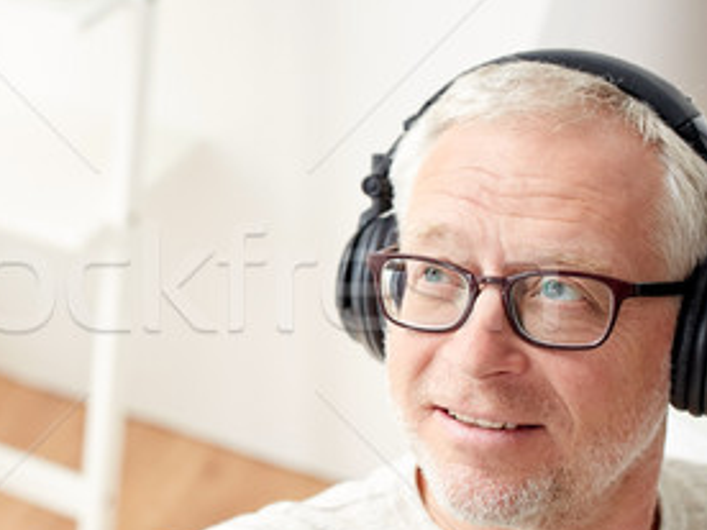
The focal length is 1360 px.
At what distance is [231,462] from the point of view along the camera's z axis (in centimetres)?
194

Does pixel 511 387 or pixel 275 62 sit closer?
pixel 511 387

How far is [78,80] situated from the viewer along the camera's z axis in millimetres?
1886

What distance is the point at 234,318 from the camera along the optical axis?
208 cm

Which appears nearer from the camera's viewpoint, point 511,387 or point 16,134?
point 511,387

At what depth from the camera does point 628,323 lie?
3.05 ft

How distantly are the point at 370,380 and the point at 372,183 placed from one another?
1021 mm

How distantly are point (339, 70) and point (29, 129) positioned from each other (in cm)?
42

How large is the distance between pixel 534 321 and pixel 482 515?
131 mm

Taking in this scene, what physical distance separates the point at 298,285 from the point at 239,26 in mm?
399

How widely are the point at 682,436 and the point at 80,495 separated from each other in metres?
0.75

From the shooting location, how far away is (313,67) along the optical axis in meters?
1.85

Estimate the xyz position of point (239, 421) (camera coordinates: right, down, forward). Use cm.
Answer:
(-17, 24, 208)

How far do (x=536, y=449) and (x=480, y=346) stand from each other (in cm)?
8

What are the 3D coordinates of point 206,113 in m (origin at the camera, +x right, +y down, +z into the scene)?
(-0.21, -0.21, 1.92)

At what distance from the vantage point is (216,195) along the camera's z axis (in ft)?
6.47

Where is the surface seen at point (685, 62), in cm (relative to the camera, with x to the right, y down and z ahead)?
(35, -21, 150)

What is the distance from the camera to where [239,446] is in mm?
2075

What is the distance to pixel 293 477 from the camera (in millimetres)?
1946

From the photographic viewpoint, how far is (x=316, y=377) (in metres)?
2.03

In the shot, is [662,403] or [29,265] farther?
[29,265]
